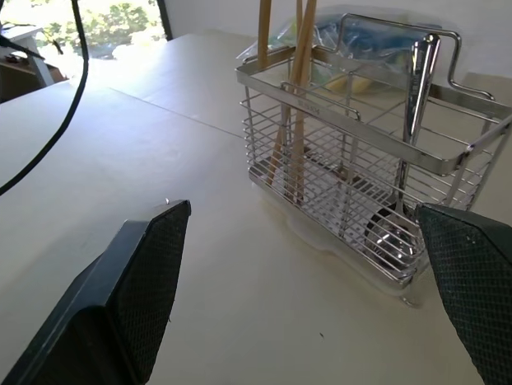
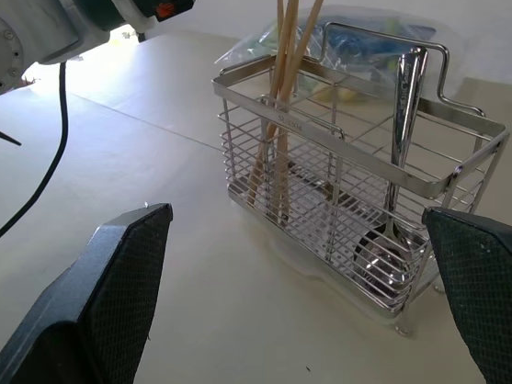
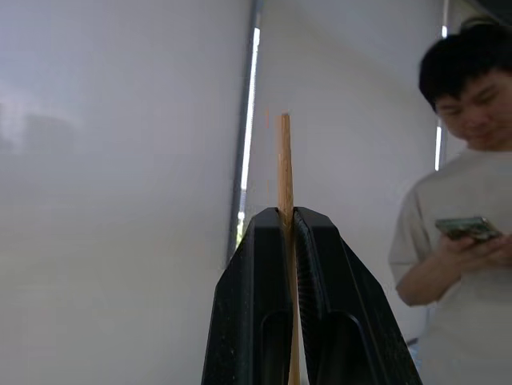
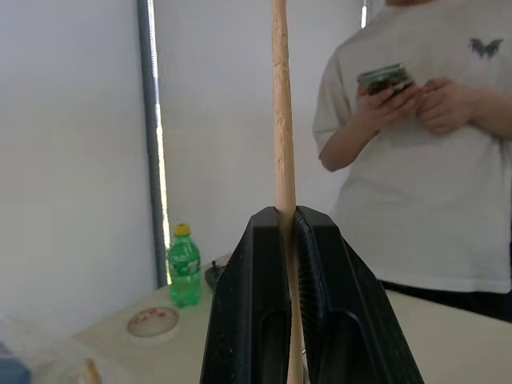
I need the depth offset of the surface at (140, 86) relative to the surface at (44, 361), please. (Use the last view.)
approximately 46.2 cm

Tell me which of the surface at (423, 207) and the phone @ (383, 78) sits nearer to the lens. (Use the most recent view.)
the phone @ (383, 78)

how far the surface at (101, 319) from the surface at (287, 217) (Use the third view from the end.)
approximately 30.5 cm

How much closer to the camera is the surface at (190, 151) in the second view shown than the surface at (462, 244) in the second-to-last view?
7.7 cm

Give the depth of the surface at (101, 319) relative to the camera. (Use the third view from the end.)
approximately 6.0 cm

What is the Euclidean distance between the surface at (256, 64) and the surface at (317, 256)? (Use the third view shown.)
approximately 96.6 cm

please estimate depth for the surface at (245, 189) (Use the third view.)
approximately 96.2 cm

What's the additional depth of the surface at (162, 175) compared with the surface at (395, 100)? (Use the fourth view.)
approximately 39.6 cm

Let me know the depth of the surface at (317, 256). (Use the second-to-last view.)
approximately 7.1 cm

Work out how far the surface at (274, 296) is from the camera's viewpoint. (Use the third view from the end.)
approximately 29.9 cm

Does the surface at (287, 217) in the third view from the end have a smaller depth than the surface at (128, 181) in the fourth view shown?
yes

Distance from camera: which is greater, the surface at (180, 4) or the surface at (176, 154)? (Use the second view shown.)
the surface at (176, 154)

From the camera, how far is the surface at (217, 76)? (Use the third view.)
approximately 87.9 cm

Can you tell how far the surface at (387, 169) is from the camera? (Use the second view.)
approximately 19.7 cm

